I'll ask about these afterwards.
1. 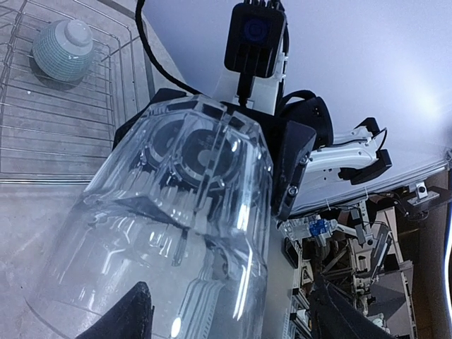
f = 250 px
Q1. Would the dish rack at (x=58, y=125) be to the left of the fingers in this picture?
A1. yes

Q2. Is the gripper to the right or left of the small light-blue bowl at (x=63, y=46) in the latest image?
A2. right

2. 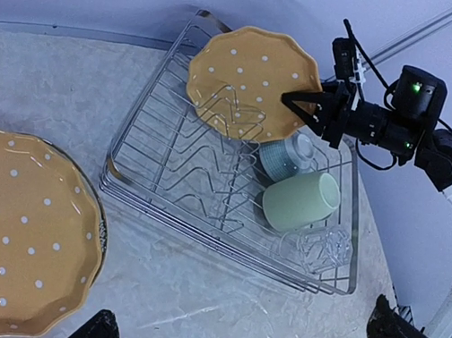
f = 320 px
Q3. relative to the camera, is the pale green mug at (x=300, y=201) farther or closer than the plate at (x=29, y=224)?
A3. farther

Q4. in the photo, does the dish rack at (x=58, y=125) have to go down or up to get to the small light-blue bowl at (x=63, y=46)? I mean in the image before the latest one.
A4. up

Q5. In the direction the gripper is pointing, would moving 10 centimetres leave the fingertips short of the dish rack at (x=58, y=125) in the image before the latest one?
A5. yes

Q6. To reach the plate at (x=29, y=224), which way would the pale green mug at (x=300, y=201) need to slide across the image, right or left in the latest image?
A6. left

